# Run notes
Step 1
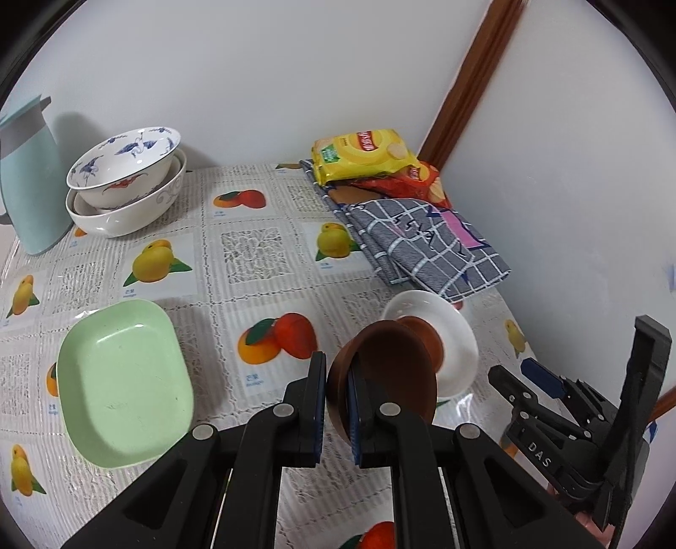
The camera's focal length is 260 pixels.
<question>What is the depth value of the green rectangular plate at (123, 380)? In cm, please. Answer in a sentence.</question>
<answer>Relative to the camera, the green rectangular plate at (123, 380) sits at a depth of 17.0 cm.</answer>
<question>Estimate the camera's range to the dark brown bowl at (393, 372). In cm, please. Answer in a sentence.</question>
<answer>The z-distance from the camera to the dark brown bowl at (393, 372) is 12.9 cm.</answer>
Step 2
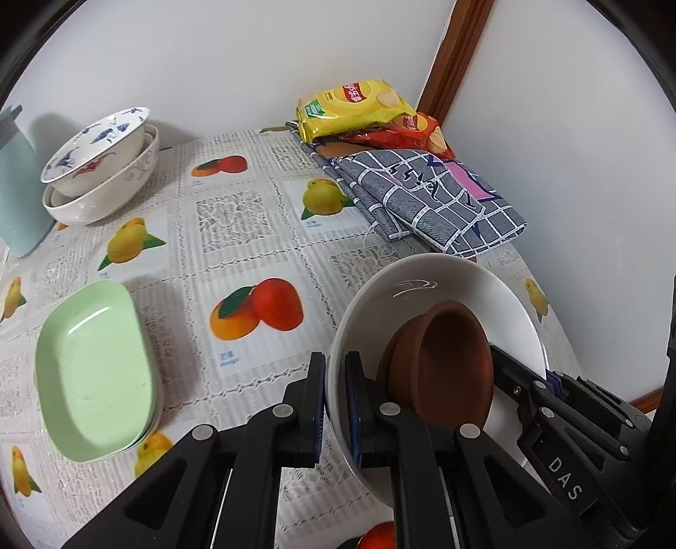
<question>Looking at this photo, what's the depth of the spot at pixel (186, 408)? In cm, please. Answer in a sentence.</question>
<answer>The camera sees the spot at pixel (186, 408) at a depth of 16.7 cm.</answer>
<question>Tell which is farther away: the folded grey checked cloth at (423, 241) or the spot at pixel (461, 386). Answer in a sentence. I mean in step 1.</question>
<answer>Of the folded grey checked cloth at (423, 241) and the spot at pixel (461, 386), the one farther from the camera is the folded grey checked cloth at (423, 241).</answer>
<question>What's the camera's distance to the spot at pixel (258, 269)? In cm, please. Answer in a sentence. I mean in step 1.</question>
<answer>The spot at pixel (258, 269) sits 30.2 cm from the camera.</answer>
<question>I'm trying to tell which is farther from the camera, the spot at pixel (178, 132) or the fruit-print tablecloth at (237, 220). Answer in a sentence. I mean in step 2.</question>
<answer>Comparing the fruit-print tablecloth at (237, 220) and the spot at pixel (178, 132), the more distant object is the spot at pixel (178, 132).</answer>
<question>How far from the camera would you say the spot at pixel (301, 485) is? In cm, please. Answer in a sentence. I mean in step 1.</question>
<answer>The camera depth at the spot at pixel (301, 485) is 18.1 cm.</answer>
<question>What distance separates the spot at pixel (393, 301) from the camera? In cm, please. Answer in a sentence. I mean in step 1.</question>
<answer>The camera sees the spot at pixel (393, 301) at a depth of 25.4 cm.</answer>
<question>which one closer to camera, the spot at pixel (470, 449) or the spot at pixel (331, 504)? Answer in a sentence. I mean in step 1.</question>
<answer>In the depth comparison of the spot at pixel (470, 449) and the spot at pixel (331, 504), the closer one is the spot at pixel (470, 449).</answer>
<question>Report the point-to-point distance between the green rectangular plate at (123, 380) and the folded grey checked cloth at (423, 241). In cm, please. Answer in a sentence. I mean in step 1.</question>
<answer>Taking depth into account, the green rectangular plate at (123, 380) and the folded grey checked cloth at (423, 241) are 42.3 cm apart.</answer>
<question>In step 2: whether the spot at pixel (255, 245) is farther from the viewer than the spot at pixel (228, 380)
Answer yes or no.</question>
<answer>yes</answer>
